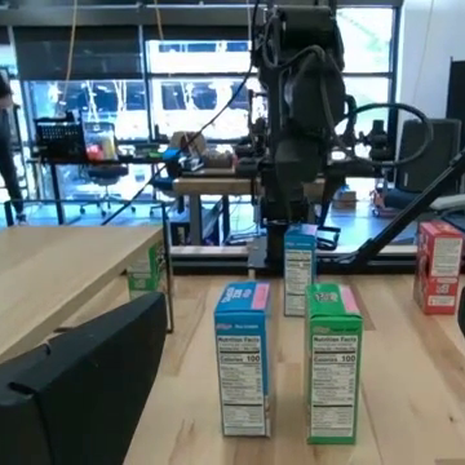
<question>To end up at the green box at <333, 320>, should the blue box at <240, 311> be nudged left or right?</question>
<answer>right</answer>
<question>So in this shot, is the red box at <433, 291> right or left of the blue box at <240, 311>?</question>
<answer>right</answer>
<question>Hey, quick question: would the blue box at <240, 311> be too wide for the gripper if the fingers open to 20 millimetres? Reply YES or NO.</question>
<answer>YES</answer>
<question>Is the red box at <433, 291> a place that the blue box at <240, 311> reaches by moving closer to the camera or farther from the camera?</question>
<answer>farther</answer>
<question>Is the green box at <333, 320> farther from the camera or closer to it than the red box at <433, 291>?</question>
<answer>closer</answer>
